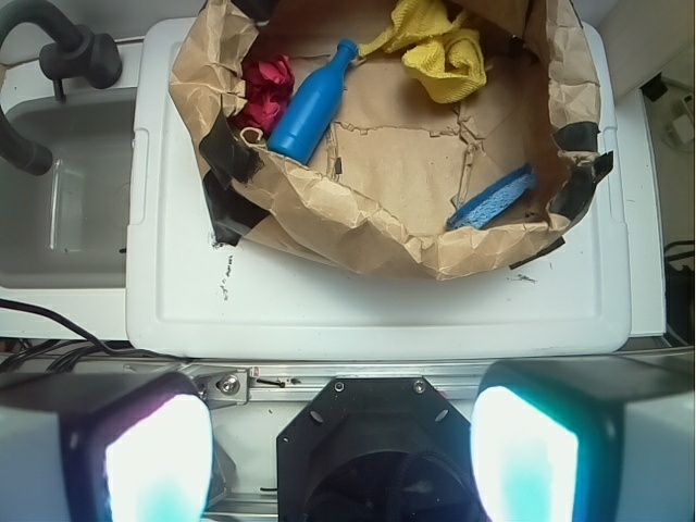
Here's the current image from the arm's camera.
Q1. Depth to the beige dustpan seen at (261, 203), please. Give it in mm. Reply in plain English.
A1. This image doesn't seem to have a beige dustpan in it.

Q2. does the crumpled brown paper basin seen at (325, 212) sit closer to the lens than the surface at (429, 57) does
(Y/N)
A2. Y.

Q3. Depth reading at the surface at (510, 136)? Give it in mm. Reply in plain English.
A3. It's roughly 296 millimeters from the lens.

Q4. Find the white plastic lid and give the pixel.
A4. (370, 305)

